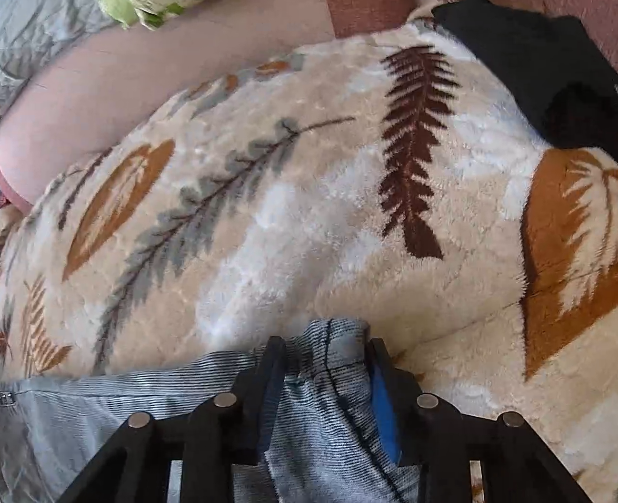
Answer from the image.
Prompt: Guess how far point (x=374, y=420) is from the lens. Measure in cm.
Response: 10.0

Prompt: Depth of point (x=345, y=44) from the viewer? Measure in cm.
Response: 25.3

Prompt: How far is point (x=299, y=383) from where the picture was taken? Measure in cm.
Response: 10.7

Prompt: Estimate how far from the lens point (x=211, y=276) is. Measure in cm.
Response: 16.2

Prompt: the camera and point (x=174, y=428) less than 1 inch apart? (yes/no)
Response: No.

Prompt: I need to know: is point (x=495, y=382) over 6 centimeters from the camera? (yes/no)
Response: Yes.

